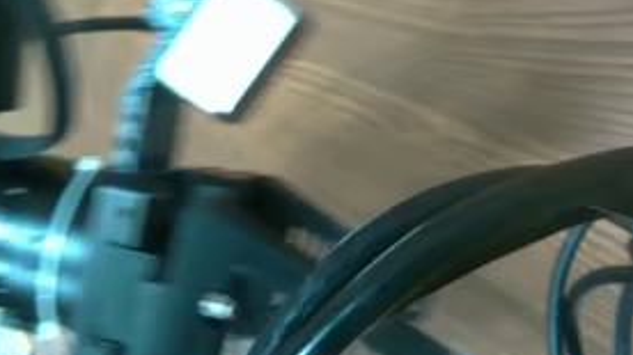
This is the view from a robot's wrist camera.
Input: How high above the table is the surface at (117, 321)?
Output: 9.1 inches
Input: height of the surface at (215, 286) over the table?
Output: 8.6 inches
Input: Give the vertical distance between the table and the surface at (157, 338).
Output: 9.0 inches
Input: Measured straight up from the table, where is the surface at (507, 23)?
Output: 0.0 inches
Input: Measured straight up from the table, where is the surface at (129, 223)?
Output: 9.0 inches
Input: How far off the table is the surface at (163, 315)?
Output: 9.0 inches
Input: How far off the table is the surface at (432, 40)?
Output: 0.0 inches
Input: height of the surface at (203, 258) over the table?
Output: 8.7 inches
